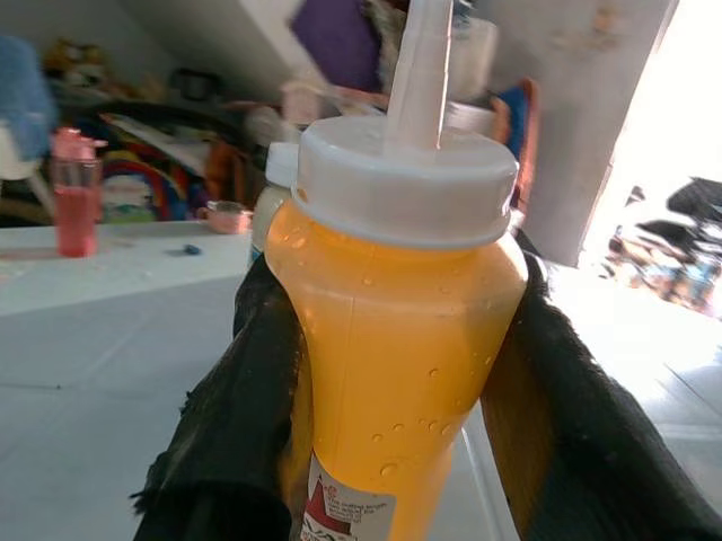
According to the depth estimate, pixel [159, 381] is 25.6 centimetres from the camera.
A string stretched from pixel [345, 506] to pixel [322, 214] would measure 6.6 centimetres.
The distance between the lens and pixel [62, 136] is 93.0 centimetres.
